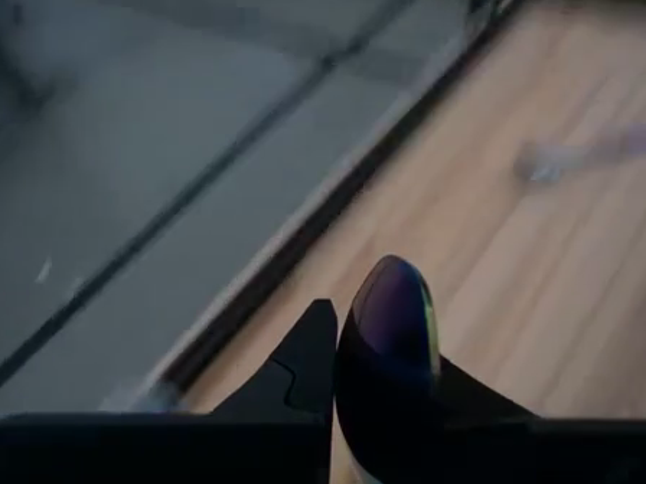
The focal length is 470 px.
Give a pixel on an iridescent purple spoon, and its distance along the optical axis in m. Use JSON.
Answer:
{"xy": [390, 319], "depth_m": 0.087}

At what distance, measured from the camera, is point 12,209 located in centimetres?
185.2

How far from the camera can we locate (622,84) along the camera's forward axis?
0.50 m

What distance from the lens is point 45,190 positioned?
74.83 inches

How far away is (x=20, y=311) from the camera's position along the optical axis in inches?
60.45

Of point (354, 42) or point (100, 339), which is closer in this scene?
point (100, 339)

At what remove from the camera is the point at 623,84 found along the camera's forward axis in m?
0.50

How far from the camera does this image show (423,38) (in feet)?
6.84

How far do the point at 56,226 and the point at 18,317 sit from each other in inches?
15.53

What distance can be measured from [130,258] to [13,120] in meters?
1.26

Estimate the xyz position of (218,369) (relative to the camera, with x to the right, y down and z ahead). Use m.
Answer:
(-0.087, 0.106, 0.385)

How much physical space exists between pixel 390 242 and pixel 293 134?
1500 mm

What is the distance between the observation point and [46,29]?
2804 mm

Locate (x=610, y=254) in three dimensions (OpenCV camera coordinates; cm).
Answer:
(23.5, 1.0, 38.7)

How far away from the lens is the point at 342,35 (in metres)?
2.21

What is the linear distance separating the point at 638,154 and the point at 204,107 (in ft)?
6.23

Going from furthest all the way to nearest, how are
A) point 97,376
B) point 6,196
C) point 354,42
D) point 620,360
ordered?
point 354,42 > point 6,196 > point 97,376 > point 620,360

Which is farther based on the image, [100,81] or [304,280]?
[100,81]
